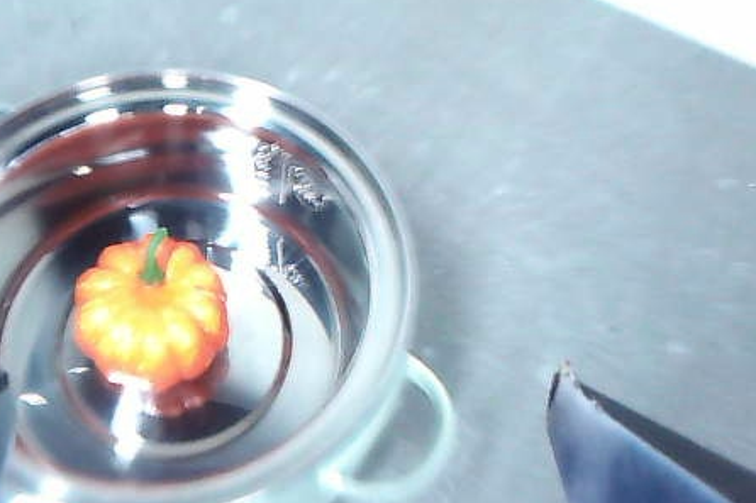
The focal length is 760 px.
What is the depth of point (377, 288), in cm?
35.3
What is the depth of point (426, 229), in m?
0.530
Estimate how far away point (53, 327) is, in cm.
44.4
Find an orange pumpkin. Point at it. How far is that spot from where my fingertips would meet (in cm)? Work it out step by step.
Where the fingertips would meet: at (284, 392), depth ≈ 13.4 cm
Orange pumpkin: at (151, 310), depth ≈ 37.2 cm
Forward = object depth − fingertip depth = 37.2 − 13.4 = 23.8 cm
Right of the fingertips ≈ -6.5 cm
Down from the fingertips ≈ 0.6 cm
Distance = √(forward² + right² + down²) = √(23.8² + (-6.5)² + 0.6²) = 24.7 cm
